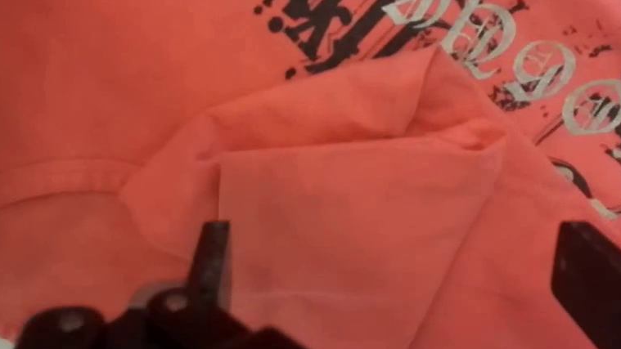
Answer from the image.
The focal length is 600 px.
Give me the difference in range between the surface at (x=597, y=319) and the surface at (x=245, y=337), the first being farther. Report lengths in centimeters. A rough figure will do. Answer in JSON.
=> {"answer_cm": 4}
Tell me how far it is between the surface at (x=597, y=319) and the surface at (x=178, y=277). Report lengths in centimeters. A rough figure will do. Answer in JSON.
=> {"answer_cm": 15}
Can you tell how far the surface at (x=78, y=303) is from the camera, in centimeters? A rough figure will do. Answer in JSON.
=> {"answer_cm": 23}
